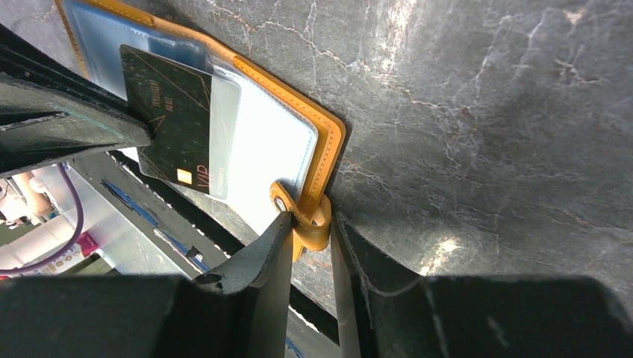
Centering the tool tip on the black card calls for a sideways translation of 67 mm to the left.
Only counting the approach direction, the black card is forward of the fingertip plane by 46 mm.
